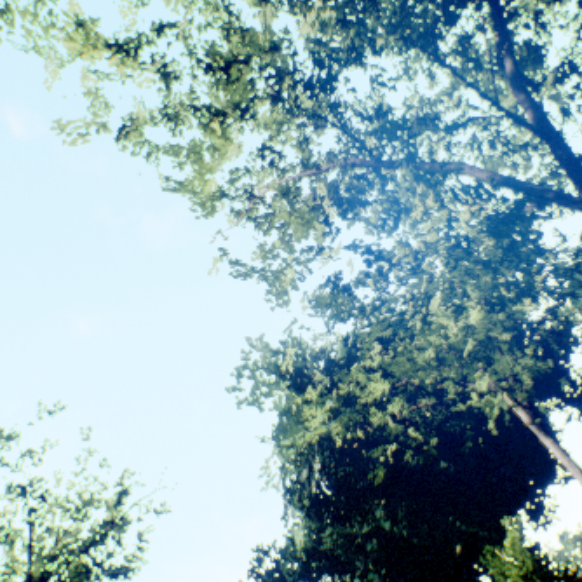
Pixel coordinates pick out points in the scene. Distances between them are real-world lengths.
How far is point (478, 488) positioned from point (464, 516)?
4.19 meters

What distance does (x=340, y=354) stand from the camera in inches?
1879

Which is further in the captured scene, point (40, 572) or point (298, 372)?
point (298, 372)

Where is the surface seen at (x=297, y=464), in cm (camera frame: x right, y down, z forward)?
(61, 1133, 3738)

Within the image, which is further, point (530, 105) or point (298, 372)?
point (298, 372)

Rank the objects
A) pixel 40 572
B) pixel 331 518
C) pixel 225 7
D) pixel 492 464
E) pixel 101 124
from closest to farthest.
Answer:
pixel 225 7 → pixel 101 124 → pixel 40 572 → pixel 331 518 → pixel 492 464

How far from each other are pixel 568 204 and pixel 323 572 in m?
32.6

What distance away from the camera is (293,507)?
133ft

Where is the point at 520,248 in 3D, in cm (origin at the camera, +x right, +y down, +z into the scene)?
(654, -124, 1525)

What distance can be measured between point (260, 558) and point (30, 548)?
15417mm

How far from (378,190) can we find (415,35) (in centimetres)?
510

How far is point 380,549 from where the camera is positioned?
35.9m

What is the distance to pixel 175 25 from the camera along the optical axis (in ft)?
46.6

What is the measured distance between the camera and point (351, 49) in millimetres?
15620

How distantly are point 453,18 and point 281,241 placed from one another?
966cm

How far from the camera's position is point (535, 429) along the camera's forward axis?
26868mm

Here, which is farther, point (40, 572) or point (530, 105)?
point (40, 572)

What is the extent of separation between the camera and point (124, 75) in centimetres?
1515

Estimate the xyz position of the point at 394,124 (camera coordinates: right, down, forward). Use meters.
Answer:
(3.39, -5.36, 17.39)

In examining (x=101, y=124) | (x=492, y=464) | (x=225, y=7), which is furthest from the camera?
(x=492, y=464)

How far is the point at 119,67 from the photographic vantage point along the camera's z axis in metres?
15.4

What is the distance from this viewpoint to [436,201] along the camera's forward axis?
14286 millimetres

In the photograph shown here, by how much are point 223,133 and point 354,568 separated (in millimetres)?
29923
